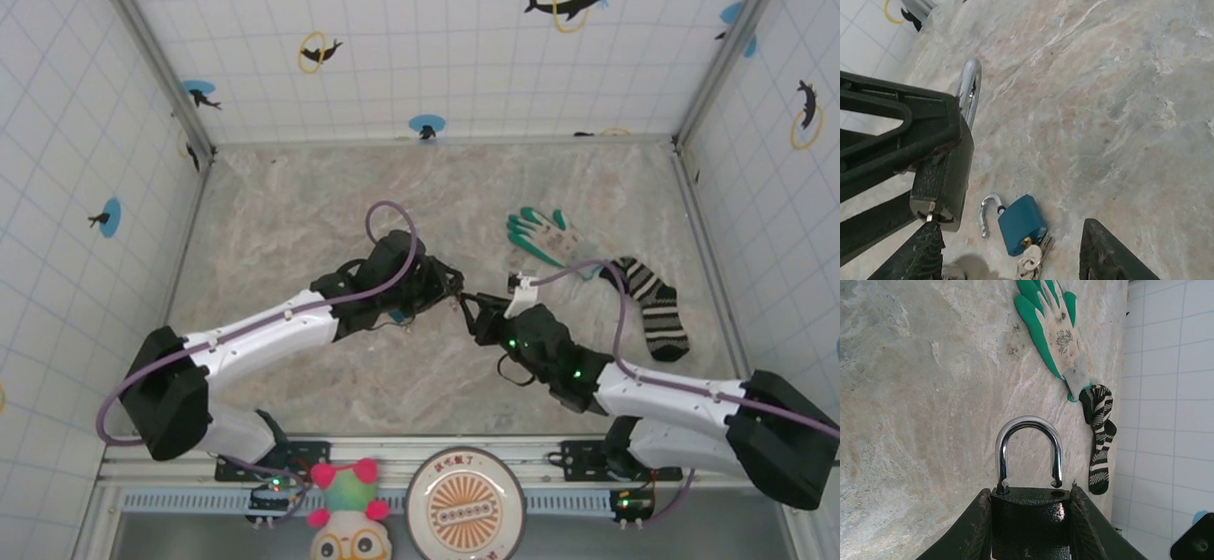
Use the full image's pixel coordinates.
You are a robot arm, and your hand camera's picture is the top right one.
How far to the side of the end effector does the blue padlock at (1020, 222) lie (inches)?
right by 0.4

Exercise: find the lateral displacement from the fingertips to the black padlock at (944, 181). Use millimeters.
left by 18

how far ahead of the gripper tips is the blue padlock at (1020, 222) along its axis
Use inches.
5.6

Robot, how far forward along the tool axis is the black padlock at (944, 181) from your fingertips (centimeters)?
0.7

